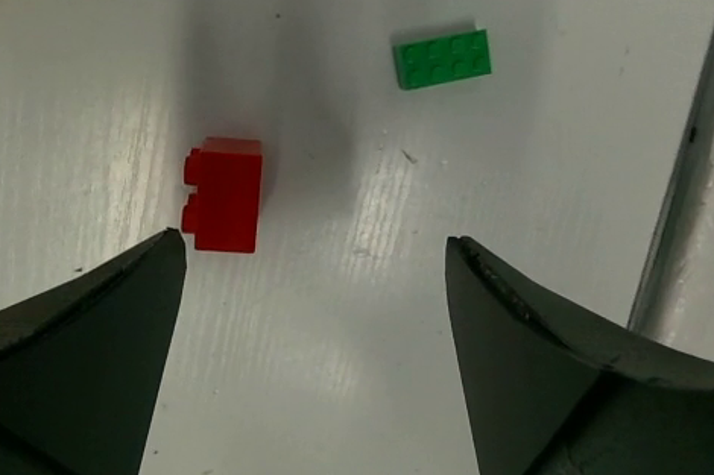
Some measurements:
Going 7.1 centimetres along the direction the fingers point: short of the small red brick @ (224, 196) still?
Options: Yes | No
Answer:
No
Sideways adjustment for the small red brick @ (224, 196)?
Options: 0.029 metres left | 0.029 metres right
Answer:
0.029 metres left
